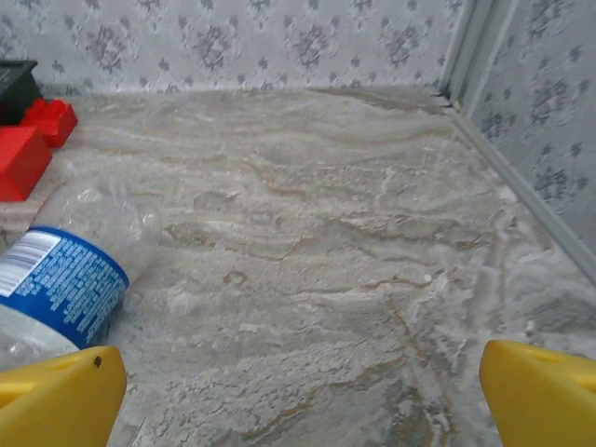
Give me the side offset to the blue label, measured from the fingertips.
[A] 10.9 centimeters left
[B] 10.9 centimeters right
A
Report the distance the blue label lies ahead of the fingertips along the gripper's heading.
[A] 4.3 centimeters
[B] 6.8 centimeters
B
